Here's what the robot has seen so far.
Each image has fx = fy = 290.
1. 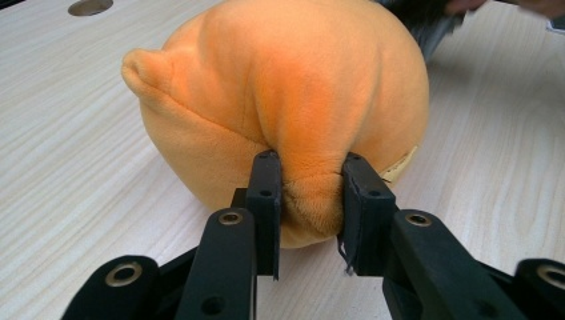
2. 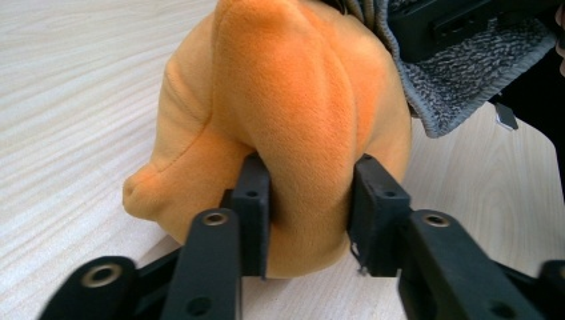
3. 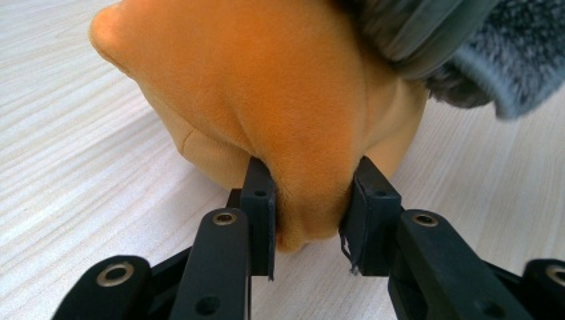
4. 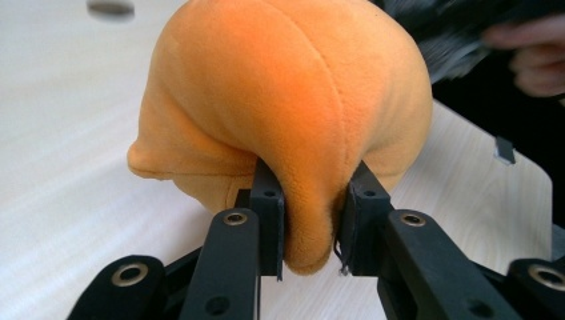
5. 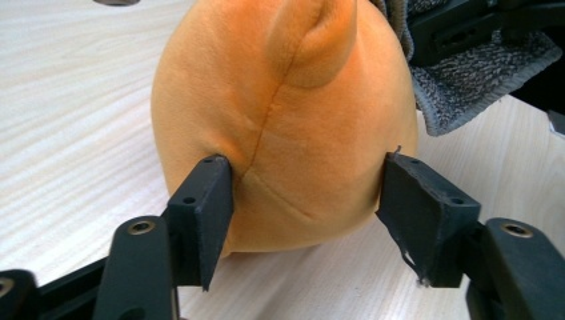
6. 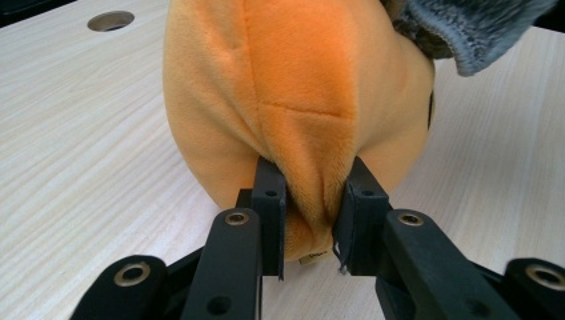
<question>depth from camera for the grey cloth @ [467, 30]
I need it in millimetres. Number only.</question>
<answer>110</answer>
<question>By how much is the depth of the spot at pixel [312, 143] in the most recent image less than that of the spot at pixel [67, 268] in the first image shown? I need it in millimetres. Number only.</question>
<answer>71</answer>
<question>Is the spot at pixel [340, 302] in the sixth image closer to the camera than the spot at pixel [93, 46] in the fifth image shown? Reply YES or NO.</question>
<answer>YES.</answer>
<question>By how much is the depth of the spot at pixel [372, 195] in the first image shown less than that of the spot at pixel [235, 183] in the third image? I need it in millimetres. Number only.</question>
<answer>47</answer>
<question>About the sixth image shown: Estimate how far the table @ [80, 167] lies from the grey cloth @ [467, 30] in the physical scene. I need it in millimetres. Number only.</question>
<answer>225</answer>
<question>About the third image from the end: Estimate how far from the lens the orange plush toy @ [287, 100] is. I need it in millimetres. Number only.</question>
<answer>73</answer>
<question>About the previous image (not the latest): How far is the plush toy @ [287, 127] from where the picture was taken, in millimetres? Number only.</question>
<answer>81</answer>
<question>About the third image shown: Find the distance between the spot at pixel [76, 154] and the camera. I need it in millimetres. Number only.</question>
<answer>165</answer>
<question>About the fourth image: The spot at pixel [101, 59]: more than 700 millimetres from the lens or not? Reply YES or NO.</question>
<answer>NO.</answer>
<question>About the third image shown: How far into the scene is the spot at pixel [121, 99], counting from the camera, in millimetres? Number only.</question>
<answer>196</answer>
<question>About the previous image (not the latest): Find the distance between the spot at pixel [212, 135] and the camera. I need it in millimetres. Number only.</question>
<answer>91</answer>
